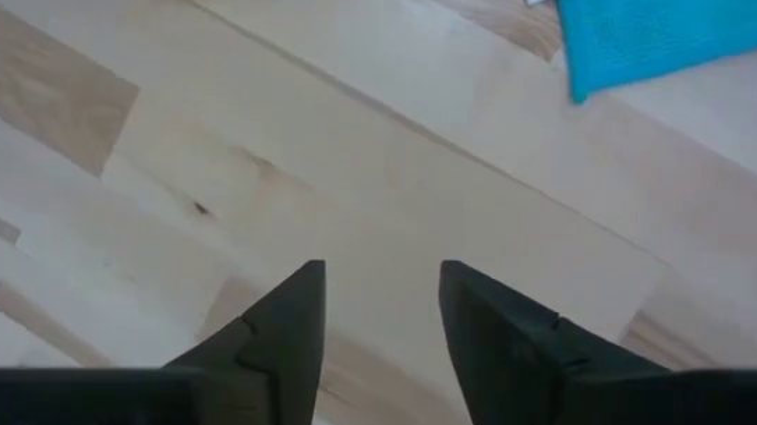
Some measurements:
As seen from the wrist camera, should the bright blue towel near (675, 6) be pushed left or right so that it lines up with the gripper? Left
Should the gripper move up or down in the image if it needs to get closer to the bright blue towel near (675, 6)? Up
Would the fingertips go beyond being level with the bright blue towel near (675, 6) if the gripper moved 4 cm the way it points? (Y/N) N
